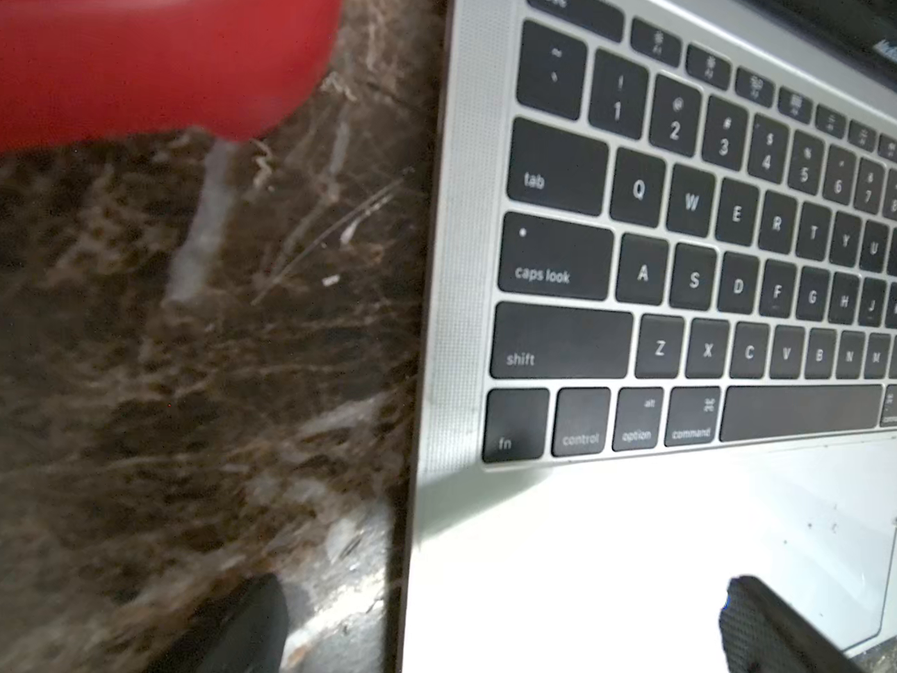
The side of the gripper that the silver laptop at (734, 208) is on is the right.
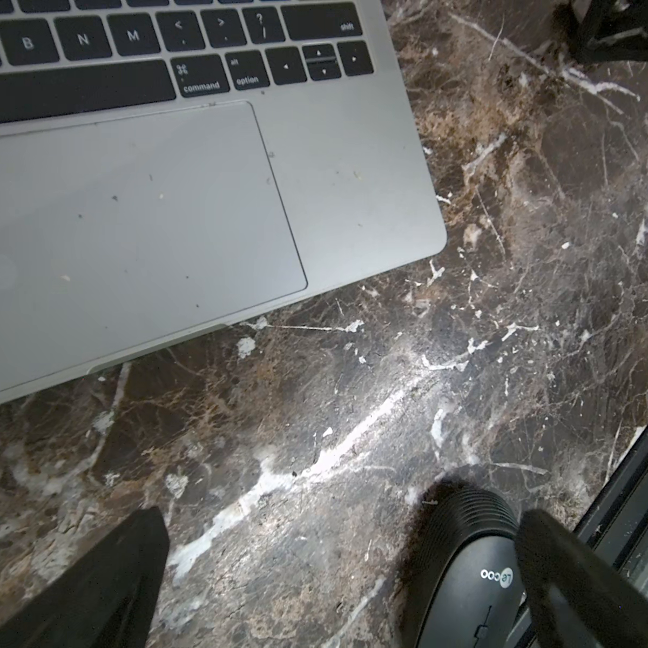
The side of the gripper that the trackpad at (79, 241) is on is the left.
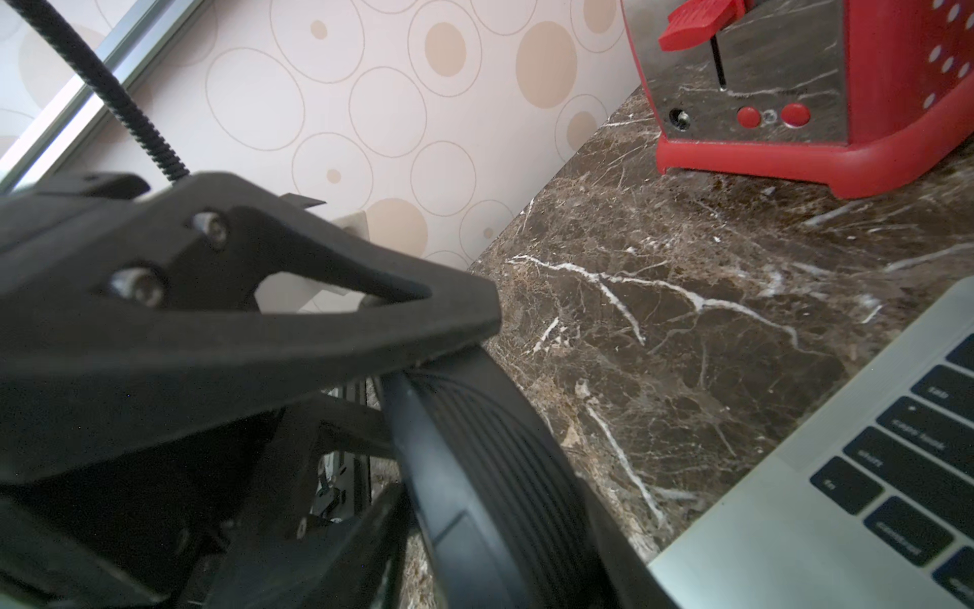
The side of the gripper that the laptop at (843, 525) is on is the right.
